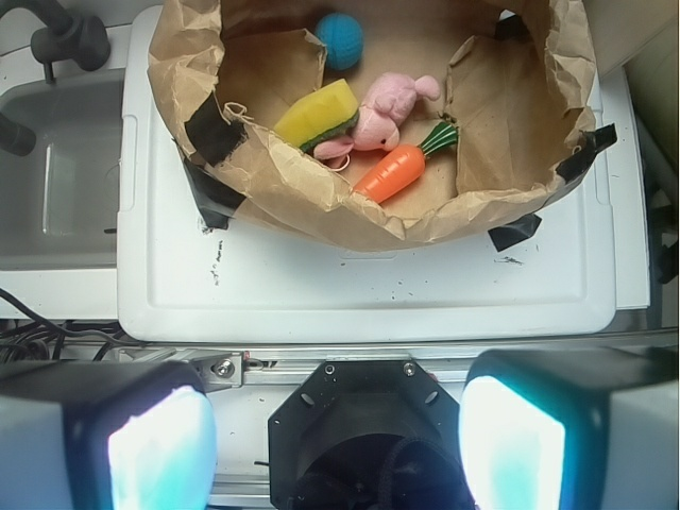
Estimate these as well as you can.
Prompt: The paper bag at (288,187) or the blue ball at (340,40), which one's closer?
Response: the paper bag

Prompt: what is distance of the surface at (50,55) to the camera
Response: ~0.282 meters

Prompt: What's the camera depth reading for the pink bunny at (385,108)?
Response: ~0.248 meters

Prompt: What's the z-distance of the green sponge at (317,115) from the camera?
Response: ~0.240 meters

Prompt: Of the surface at (310,187) and the surface at (661,168), is the latter farther from the camera? (yes/no)
Response: yes

Prompt: Guess how far the white lid at (361,287) is from the lens.
Response: ~0.275 meters

Prompt: I'd like to know the distance between the white lid at (361,287) and the blue ball at (340,40).
Response: ~0.187 meters

Prompt: How far is the toy carrot at (395,170) from where the picture was taken?
Response: ~0.263 meters

